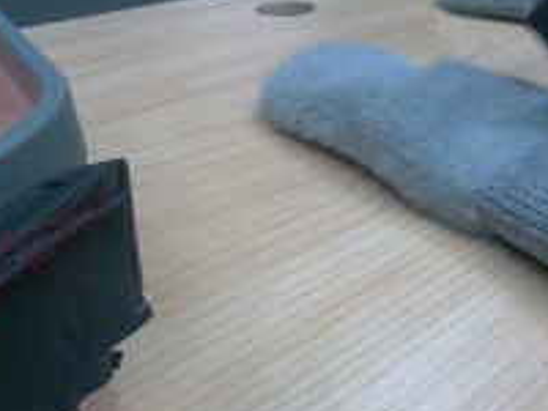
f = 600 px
The camera sees the point at (179, 332) at a depth of 8 in.
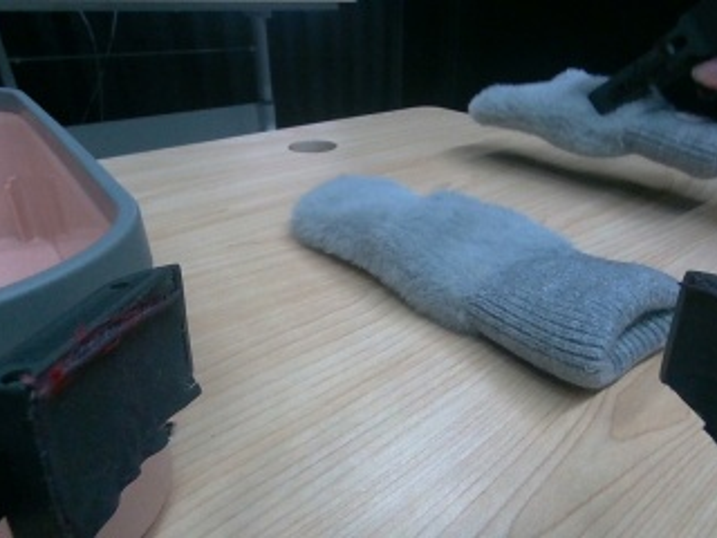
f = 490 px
The camera sees the point at (424, 422) at a depth of 7 in.
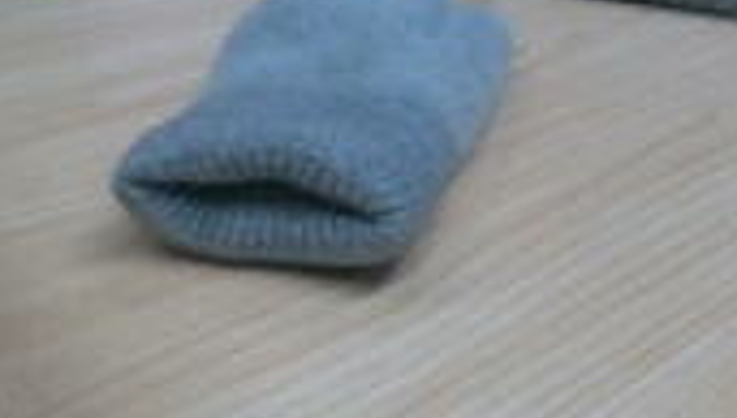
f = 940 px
The camera sees the point at (338, 299) at a depth of 9 in.
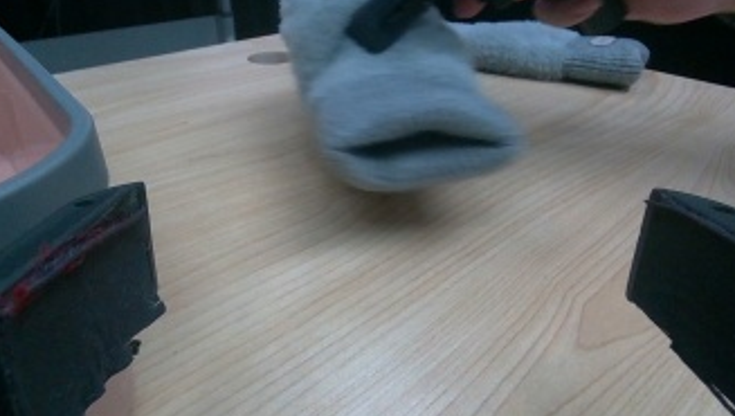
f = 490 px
The camera sees the point at (387, 176) at a depth of 8 in.
